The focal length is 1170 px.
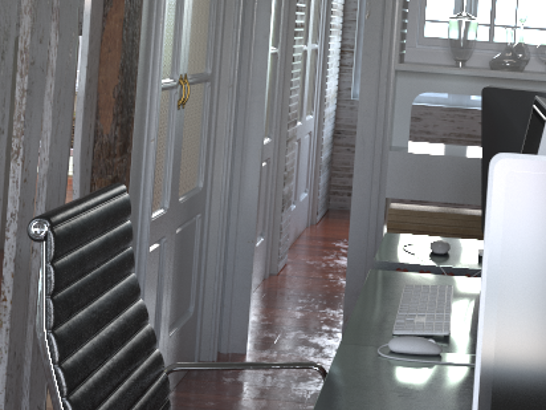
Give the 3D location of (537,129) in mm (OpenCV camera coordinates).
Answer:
(557, -155, 2447)

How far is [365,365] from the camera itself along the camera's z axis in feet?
7.30

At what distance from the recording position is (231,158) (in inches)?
184

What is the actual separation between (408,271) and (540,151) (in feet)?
3.05

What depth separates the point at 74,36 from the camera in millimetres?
2924

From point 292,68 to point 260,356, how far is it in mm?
1870

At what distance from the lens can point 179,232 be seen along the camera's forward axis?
431 centimetres

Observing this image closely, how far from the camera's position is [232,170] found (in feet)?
15.7

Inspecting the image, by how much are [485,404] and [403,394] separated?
2.17 feet

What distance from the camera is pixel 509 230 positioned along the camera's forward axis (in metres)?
1.41

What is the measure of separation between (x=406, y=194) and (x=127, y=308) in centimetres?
257

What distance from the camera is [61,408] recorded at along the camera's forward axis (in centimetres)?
193

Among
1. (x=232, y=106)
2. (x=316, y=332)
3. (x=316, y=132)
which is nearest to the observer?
(x=232, y=106)

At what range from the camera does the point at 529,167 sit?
141 cm

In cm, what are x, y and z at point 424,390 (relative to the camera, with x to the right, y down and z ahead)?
(27, 32, 209)

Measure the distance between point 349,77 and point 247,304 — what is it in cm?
384

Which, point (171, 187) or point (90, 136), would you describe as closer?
point (90, 136)

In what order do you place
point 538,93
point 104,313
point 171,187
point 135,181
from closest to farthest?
point 104,313 → point 538,93 → point 135,181 → point 171,187

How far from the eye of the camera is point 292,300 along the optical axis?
5822 mm

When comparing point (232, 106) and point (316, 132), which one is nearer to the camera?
point (232, 106)

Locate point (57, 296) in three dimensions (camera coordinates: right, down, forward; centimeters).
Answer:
(-33, 14, 194)

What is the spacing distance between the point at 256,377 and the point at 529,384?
3.25m

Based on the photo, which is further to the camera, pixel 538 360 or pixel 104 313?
pixel 104 313
